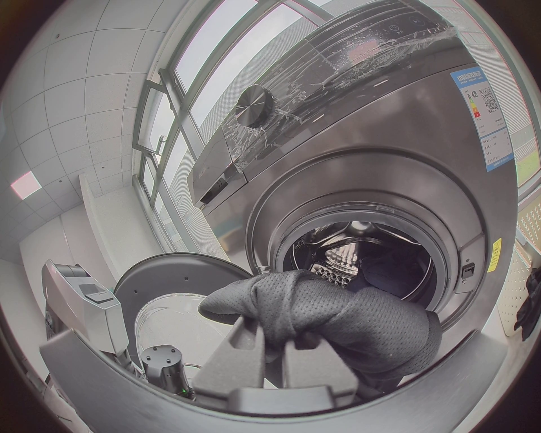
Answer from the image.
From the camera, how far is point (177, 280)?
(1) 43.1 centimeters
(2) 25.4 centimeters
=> 2
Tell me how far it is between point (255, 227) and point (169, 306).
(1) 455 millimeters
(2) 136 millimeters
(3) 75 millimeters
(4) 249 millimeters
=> 4
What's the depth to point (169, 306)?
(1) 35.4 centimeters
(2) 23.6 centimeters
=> 2
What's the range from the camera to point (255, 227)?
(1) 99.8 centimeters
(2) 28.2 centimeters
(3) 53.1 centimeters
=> 2
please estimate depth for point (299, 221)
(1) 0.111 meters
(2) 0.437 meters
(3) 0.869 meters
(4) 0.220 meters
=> 4
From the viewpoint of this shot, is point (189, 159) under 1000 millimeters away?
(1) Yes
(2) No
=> 2
